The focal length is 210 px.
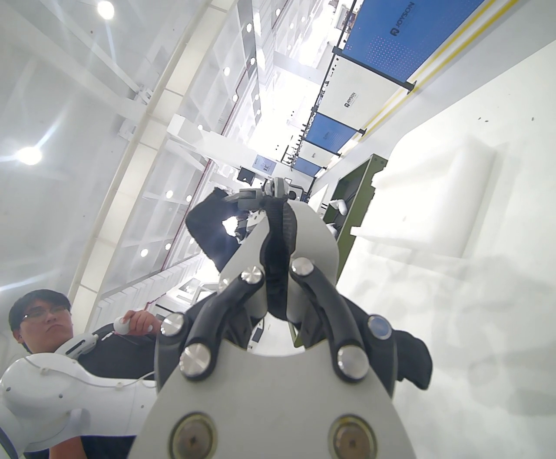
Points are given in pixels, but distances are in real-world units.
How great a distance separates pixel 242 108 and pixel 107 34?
4115 millimetres

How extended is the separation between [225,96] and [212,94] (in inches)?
24.95

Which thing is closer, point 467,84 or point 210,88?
point 467,84

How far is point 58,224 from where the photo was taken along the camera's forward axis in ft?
11.331

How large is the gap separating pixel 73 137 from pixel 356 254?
4728 mm

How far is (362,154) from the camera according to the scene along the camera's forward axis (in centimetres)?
352.2

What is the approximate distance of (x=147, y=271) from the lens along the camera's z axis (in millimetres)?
5809

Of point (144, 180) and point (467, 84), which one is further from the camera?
point (144, 180)

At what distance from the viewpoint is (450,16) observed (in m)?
1.736

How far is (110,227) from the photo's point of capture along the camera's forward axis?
12.982 ft

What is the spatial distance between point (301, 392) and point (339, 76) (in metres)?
3.702

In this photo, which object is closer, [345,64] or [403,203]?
[403,203]

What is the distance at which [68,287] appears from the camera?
3.962 metres

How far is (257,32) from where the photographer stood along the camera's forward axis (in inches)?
222.83

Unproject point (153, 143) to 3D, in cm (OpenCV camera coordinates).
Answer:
(-249.8, -157.5, 410.3)

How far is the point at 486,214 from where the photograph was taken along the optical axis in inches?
9.67

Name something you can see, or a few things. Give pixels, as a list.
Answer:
- black sleeve [212, 231]

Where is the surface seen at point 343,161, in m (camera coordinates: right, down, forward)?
(1.461, -1.324, 4.562)
